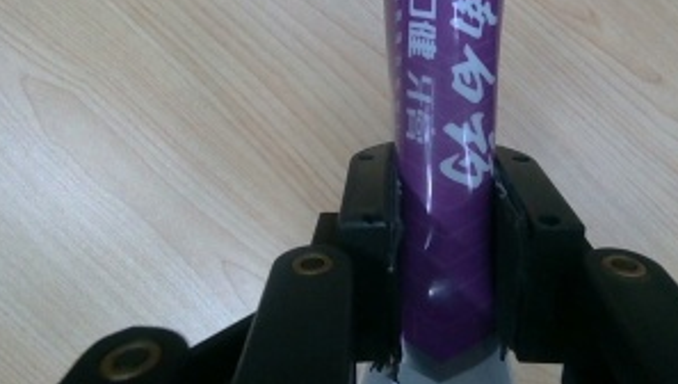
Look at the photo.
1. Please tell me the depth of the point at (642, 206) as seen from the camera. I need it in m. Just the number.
0.248
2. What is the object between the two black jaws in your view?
A purple toothpaste tube
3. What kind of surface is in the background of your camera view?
Light wood-grain surface
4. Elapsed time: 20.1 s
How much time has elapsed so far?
20.1 seconds have elapsed.
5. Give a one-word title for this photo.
Grasp
